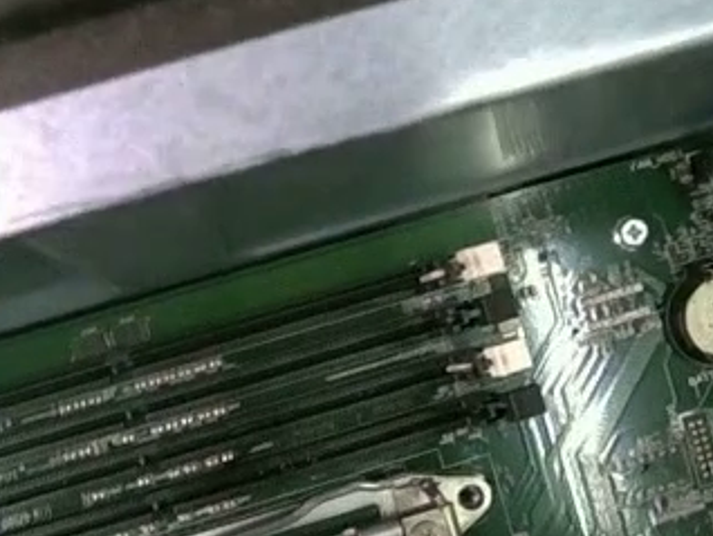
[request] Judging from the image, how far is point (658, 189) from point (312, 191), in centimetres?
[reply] 10.4 cm
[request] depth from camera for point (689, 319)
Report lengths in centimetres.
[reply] 20.5 cm
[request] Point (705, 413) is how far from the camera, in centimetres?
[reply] 20.9 cm
